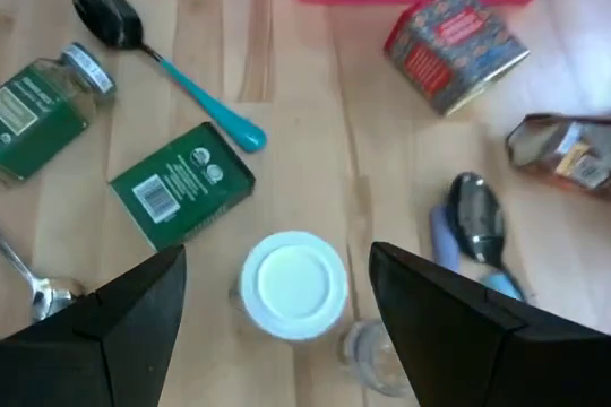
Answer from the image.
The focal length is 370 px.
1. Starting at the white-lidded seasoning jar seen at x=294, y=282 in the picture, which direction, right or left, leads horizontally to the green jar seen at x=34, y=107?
left
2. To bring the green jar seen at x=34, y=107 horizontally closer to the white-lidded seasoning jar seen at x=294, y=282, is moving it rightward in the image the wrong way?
no
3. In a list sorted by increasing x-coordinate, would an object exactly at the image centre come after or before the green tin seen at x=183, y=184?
after
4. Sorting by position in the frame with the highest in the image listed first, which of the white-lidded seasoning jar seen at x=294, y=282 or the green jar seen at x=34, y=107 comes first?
the green jar
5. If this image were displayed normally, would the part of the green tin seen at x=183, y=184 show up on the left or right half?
left
